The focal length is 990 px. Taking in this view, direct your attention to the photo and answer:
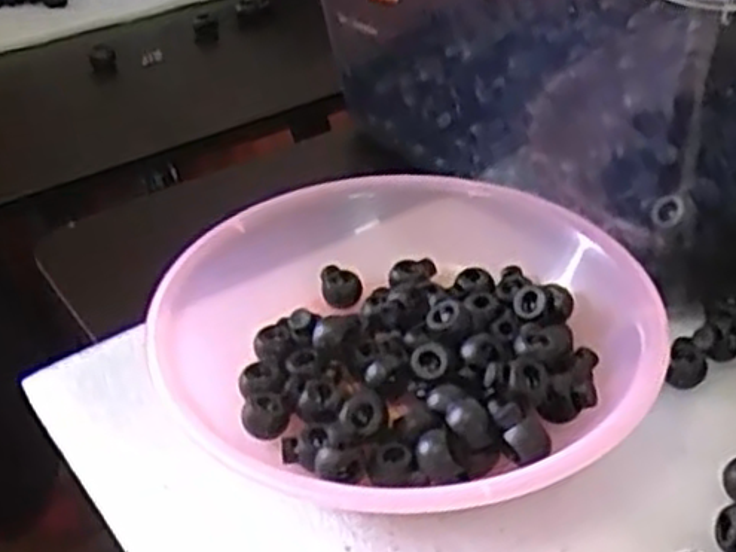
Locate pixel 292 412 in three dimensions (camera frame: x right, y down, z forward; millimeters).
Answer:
(-29, 52, 375)

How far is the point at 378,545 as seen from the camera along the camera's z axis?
0.337 meters

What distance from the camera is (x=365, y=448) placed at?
0.351 metres

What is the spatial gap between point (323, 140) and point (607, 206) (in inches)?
8.91

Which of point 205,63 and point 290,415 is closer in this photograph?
point 290,415

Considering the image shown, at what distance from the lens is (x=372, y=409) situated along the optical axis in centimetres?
35.7

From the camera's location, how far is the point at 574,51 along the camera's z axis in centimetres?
46.2

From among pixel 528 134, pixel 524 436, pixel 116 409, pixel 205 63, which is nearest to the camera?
pixel 524 436

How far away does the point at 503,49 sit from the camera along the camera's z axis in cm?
46.7

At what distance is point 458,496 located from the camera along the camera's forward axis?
31.0 centimetres

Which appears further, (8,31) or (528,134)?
(8,31)

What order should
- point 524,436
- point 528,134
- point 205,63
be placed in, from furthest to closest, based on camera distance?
point 205,63, point 528,134, point 524,436

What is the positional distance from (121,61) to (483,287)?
36.9 cm

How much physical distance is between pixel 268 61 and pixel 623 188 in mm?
350

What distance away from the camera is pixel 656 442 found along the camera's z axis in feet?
1.213

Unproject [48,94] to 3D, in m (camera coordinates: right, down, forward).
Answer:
(-0.230, -0.130, 0.709)

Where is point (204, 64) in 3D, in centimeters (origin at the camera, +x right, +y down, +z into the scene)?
(-11.8, -15.2, 71.2)

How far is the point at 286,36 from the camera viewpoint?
70.4 centimetres

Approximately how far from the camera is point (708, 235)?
1.402 feet

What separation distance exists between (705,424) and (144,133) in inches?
18.86

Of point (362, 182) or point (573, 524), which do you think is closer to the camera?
point (573, 524)

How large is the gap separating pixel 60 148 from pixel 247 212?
33.3 centimetres

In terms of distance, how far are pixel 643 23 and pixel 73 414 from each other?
0.307 metres
